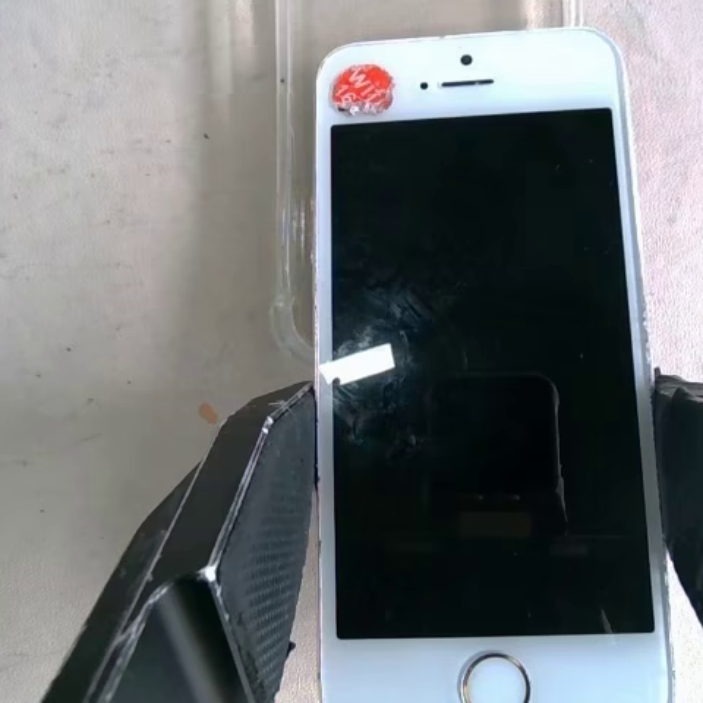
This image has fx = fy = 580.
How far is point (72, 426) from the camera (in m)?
0.111
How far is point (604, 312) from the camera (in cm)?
9.6
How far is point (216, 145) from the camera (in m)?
0.116
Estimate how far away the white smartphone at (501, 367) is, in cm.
9.5
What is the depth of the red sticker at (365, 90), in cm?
11.0
